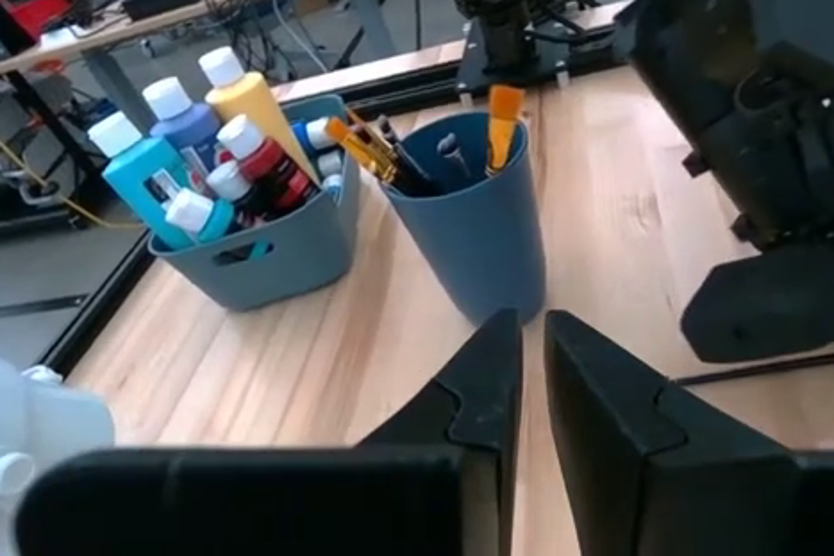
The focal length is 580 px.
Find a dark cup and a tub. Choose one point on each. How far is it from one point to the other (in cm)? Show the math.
Dark cup: at (475, 226), depth ≈ 30.5 cm
Tub: at (254, 252), depth ≈ 42.0 cm
Gap in the image plane ≈ 16.3 cm
Depth gap = 42.0 - 30.5 = 11.5 cm
Straight-line distance = sqrt(gap in the image plane^2 + depth gap^2) = sqrt(16.3^2 + 11.5^2) = 19.9 cm
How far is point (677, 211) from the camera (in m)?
0.417
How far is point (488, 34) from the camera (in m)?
0.608
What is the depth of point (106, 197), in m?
2.818
